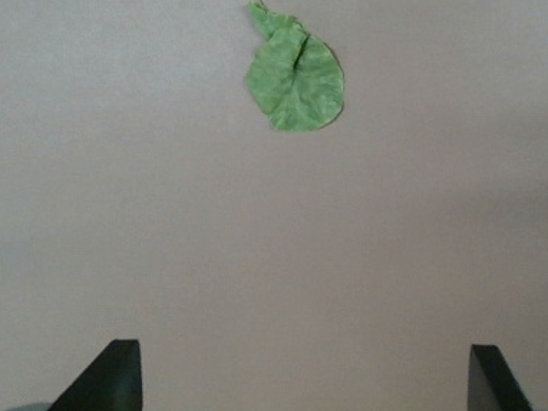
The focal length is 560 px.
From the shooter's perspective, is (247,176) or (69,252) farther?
(69,252)

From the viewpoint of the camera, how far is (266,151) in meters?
0.627

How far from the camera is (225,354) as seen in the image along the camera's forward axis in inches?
27.36

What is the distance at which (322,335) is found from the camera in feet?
2.205

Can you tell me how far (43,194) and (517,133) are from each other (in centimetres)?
54.3

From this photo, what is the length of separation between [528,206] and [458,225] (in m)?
0.082

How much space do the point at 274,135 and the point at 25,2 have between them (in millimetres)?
308

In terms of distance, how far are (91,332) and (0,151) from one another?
238 millimetres

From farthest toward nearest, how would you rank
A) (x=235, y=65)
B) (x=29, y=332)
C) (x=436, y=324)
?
(x=29, y=332), (x=436, y=324), (x=235, y=65)

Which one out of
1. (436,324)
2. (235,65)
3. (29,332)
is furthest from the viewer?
(29,332)

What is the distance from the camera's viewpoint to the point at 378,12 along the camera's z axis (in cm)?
57.3

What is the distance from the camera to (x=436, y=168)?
60.5 cm

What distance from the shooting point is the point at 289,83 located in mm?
600

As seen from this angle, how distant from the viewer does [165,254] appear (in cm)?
67.4

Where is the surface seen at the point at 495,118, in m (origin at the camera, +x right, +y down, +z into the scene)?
(0.243, -0.096, 0.582)

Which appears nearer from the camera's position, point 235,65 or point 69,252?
point 235,65

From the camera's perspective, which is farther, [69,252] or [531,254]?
[69,252]

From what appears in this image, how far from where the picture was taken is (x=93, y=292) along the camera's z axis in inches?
27.49

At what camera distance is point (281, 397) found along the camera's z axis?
0.699m

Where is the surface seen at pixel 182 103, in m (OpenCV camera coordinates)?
(-0.100, -0.114, 0.627)

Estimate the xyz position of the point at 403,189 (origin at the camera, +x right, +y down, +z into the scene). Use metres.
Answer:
(0.147, -0.018, 0.616)

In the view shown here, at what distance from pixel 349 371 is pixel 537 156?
33.6 cm

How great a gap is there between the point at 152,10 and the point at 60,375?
456 millimetres
